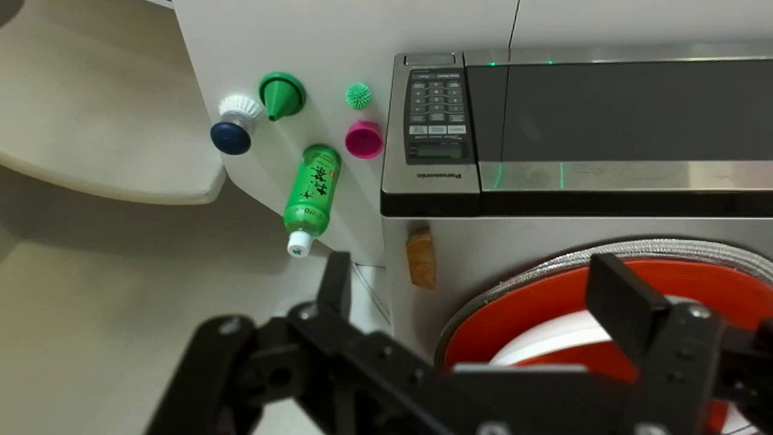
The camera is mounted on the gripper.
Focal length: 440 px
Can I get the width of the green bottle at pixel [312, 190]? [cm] 6 centimetres
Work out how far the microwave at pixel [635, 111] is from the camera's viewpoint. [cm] 45 centimetres
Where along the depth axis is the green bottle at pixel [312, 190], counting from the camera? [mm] 659 millimetres
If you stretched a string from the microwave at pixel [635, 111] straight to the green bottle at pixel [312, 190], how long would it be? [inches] 17 inches
